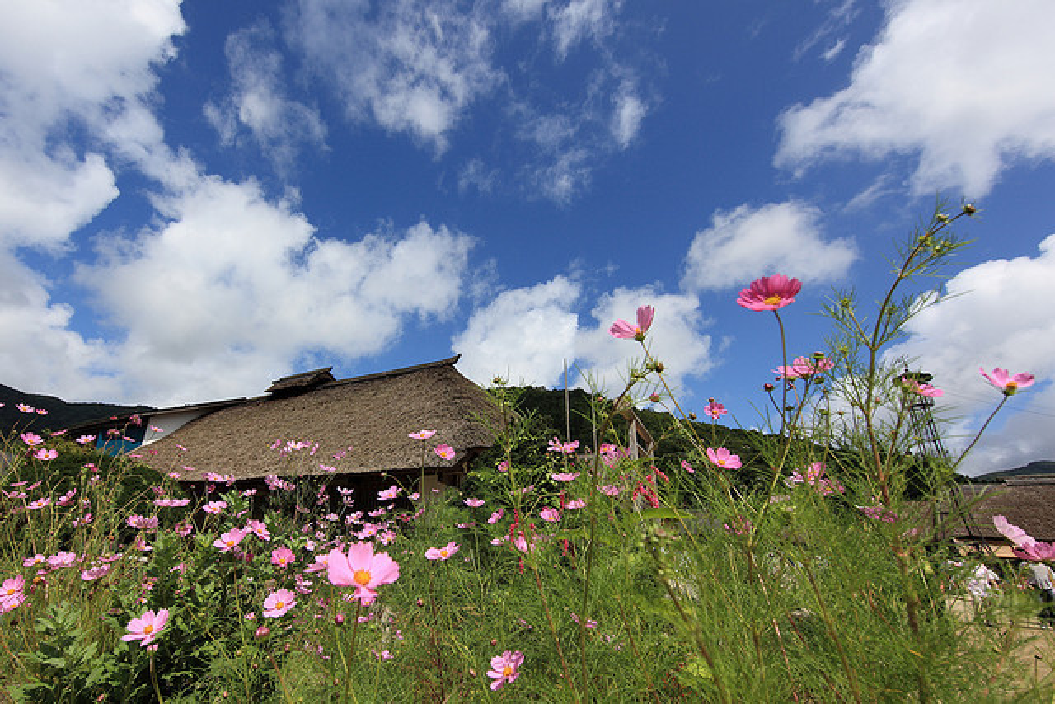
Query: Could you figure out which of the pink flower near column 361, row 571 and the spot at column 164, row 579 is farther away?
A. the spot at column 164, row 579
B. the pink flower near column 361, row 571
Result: A
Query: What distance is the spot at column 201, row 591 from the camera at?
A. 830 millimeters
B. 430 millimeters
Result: A
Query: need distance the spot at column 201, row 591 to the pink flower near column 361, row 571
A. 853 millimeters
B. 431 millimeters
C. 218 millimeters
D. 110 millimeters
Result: B
